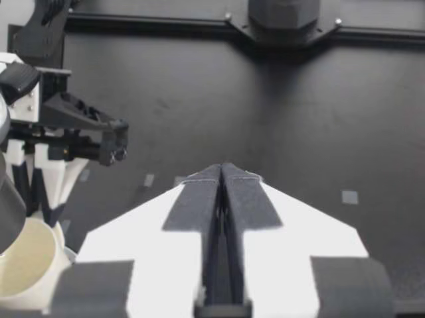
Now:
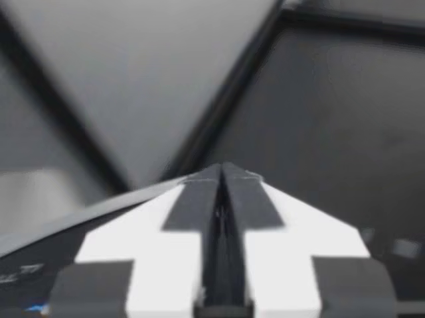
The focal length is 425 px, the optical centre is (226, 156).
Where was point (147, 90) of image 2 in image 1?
out of view
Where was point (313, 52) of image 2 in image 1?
[100, 42]
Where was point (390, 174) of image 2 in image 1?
[170, 128]
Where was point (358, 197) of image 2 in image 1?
[145, 150]
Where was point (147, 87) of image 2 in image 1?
out of view
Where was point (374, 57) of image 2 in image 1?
[153, 42]
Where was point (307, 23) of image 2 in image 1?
[93, 18]
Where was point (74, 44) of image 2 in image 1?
out of view
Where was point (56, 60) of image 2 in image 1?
out of view
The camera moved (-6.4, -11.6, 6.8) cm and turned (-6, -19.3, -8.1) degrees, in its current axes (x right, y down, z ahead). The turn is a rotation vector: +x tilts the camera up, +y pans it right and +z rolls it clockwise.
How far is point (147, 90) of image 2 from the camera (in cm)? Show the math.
Match in image 1: out of view, so can't triangulate
Depth by eye ≈ 48.5 cm
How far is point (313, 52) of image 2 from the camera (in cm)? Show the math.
Match in image 1: (100, 42)
Lens distortion: small
Corrected for the turn = (100, 42) rotated by (6, 19.3, 8.1) degrees = (265, -9)
Disparity in y = -9 - 52 = -61 px
Pixels from centre = -9 - 156 = -165 px
Depth = (focal length * move down - pixels from centre * move ahead) / disparity = (425 * (-11.6) - (-165) * 6.8) / (-61) = (-4930 - (-1122)) / (-61) = -3808 / (-61) = 62.4 cm
